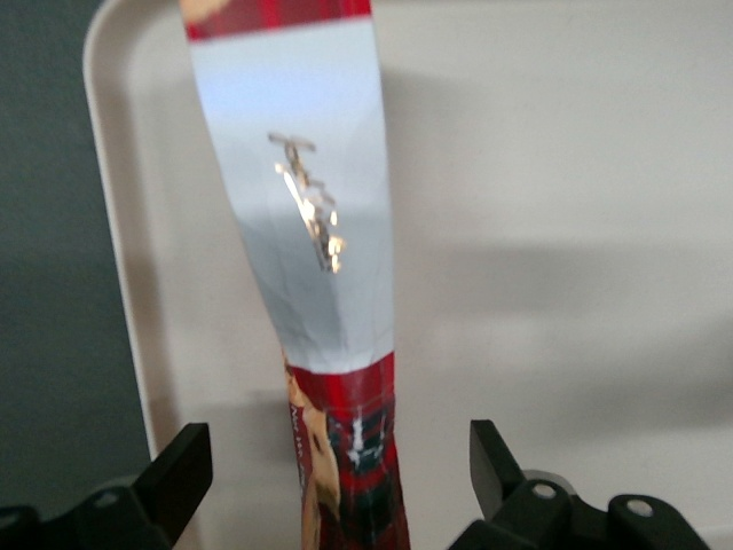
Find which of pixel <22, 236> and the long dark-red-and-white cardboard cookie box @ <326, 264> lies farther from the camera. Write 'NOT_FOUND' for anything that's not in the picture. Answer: pixel <22, 236>
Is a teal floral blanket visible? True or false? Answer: false
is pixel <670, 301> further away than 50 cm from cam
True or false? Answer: false
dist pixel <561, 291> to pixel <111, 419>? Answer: 20.6 cm
